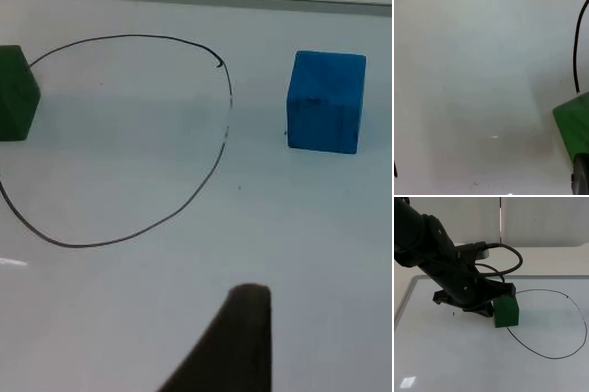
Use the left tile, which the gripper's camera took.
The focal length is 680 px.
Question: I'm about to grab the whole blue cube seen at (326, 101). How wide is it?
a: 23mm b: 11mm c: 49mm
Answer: c

